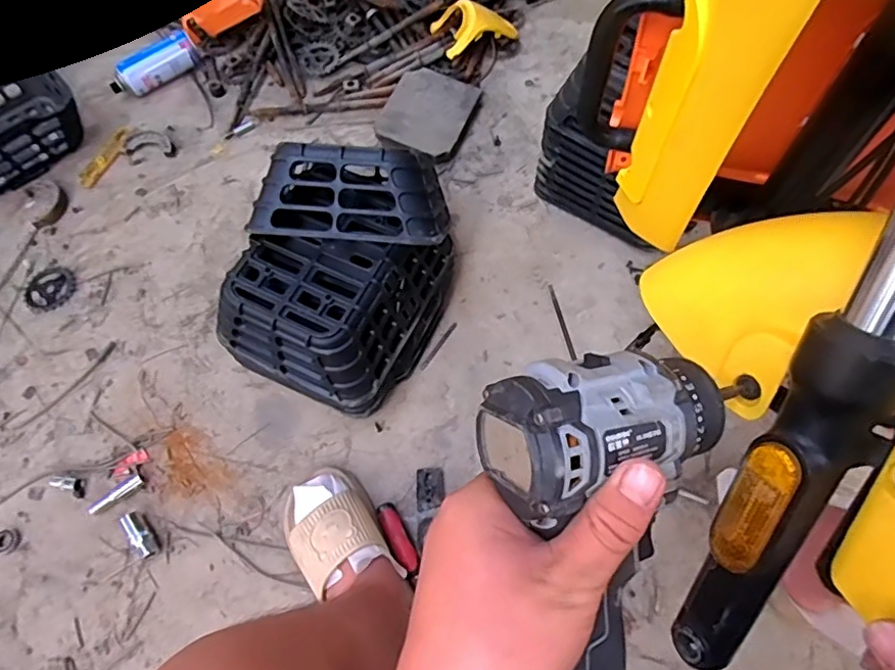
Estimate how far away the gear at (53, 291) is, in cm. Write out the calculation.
Edge pixels: (24, 289), (76, 289)
Actual size ≈ 9.0 cm
Size in the image = 76 − 24 = 52 px
Focal length ≈ 570 px
Distance from the camera = focal length × actual size ÷ size in the image = 570 × 9.0 ÷ 52 = 98.7 cm
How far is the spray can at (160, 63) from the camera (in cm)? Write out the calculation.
Edge pixels: (113, 88), (193, 45)
Actual size ≈ 19.0 cm
Size in the image = √((193 − 113)² + (88 − 45)²) = 91 px
Distance from the camera = focal length × actual size ÷ size in the image = 570 × 19.0 ÷ 91 = 119.0 cm
